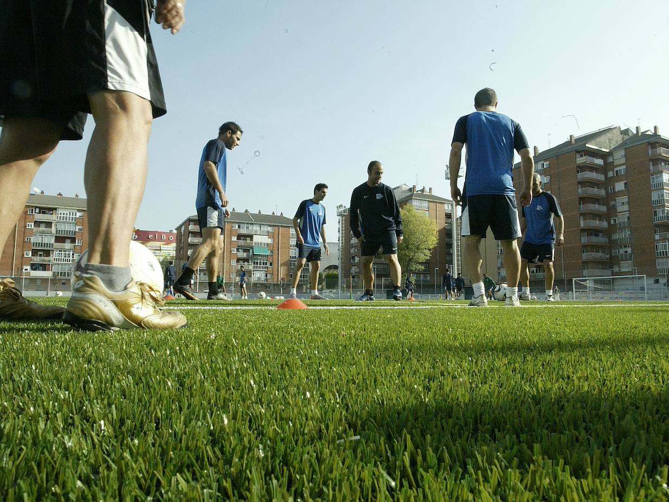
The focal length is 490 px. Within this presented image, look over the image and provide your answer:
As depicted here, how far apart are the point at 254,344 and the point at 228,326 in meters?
0.93

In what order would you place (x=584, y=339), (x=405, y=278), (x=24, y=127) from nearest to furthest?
(x=584, y=339)
(x=24, y=127)
(x=405, y=278)

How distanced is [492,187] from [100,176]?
5.42 m

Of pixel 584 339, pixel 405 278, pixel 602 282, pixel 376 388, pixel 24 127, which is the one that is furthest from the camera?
pixel 405 278

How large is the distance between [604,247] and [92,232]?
7858 cm

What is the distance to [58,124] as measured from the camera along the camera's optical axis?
2793mm

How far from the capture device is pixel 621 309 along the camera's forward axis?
6333 mm

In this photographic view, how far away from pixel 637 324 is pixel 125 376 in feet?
10.5

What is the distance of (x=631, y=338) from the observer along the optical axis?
2318mm

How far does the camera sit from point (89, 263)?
231cm

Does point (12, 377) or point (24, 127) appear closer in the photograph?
point (12, 377)

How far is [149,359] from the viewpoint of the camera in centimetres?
156

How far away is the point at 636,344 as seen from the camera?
2.07 m

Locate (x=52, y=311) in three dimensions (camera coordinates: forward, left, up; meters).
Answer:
(2.94, 1.71, -0.37)

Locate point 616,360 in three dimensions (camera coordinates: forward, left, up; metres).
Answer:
(1.61, -0.93, -0.36)

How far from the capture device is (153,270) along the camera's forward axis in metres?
5.09

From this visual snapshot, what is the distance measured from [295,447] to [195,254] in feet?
26.5

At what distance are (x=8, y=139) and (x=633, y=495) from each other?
125 inches

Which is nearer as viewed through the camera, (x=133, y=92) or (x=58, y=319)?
(x=133, y=92)

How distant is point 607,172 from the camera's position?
71.6m

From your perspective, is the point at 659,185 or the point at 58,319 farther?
the point at 659,185

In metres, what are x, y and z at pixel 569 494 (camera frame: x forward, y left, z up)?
(0.58, -0.28, -0.29)

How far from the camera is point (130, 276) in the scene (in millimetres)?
2395
